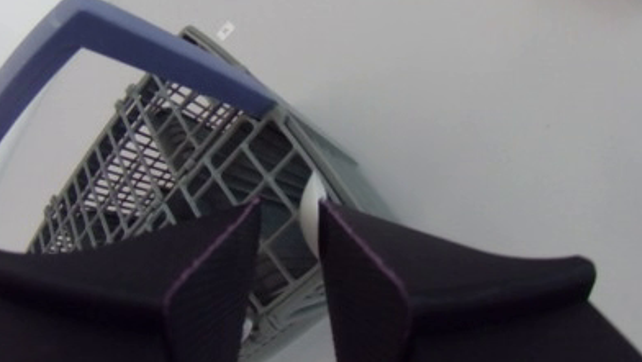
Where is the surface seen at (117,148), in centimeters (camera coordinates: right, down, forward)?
(-11.2, -1.5, 18.2)

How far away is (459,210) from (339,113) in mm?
110

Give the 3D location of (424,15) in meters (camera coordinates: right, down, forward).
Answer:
(0.081, -0.121, 0.252)

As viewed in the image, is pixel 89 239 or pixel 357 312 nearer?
pixel 357 312

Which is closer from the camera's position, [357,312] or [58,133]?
[357,312]

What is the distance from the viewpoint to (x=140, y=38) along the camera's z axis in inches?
3.47

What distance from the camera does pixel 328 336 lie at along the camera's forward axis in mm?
239

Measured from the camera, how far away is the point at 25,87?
0.074m

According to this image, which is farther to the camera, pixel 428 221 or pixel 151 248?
pixel 428 221

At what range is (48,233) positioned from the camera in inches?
8.05

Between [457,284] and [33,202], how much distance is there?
0.588 meters

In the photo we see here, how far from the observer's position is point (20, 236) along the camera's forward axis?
0.441 metres

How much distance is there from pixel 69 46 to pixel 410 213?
20.9 centimetres

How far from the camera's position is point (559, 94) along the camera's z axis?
20.5 cm

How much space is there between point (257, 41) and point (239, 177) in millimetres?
205

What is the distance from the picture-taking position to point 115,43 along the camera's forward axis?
0.276 feet

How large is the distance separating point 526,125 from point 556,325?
204 millimetres

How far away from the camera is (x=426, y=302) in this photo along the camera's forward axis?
0.141 ft

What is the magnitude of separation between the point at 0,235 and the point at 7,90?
2.129 ft

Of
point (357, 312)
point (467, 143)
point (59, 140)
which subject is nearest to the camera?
point (357, 312)

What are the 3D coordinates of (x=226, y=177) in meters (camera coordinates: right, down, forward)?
(-0.038, -0.001, 0.150)

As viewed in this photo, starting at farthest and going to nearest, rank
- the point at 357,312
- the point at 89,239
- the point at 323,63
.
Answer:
the point at 323,63
the point at 89,239
the point at 357,312

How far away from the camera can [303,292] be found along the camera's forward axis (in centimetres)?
12.7
